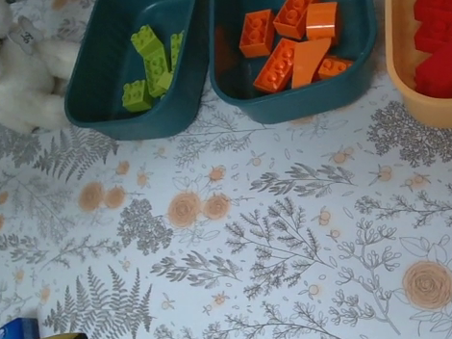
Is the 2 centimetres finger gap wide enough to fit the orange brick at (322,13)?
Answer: No
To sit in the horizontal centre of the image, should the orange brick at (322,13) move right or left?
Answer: left
